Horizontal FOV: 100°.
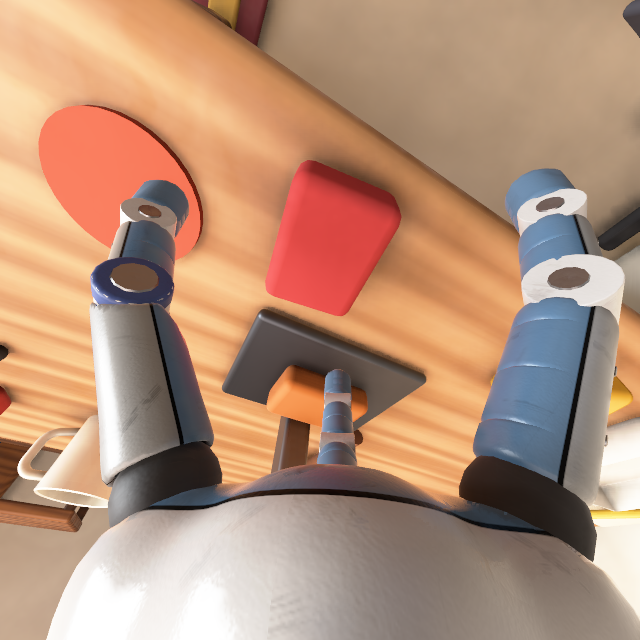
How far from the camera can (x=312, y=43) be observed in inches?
24.29

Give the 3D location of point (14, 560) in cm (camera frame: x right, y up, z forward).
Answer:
(-182.8, -143.9, 158.5)

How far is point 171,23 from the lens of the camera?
0.117 metres

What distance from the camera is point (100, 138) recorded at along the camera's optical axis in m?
0.142

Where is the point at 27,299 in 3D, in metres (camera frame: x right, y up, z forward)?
(-0.259, 0.018, 0.235)

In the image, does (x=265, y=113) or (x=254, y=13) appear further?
(x=254, y=13)

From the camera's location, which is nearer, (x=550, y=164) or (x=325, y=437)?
(x=325, y=437)

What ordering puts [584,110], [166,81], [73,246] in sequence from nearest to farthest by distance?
[166,81], [73,246], [584,110]

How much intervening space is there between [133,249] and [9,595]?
2736mm

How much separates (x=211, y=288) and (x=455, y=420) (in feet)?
1.063

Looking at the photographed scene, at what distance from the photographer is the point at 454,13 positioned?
57.3 centimetres

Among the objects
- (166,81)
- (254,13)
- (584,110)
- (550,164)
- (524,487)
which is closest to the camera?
(524,487)

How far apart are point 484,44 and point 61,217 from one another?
0.888m

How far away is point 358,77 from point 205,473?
2.874 ft

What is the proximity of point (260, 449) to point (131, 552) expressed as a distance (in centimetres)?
45.1

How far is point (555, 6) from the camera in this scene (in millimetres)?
558

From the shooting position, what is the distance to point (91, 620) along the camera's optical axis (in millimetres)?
31

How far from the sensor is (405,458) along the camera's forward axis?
1.406 ft

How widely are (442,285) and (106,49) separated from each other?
22.7 cm

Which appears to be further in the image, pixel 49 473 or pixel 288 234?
pixel 49 473

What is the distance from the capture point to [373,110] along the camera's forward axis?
0.693m

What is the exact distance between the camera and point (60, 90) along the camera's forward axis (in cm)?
13.3

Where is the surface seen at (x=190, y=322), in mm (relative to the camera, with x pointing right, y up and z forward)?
(-118, -2, 242)
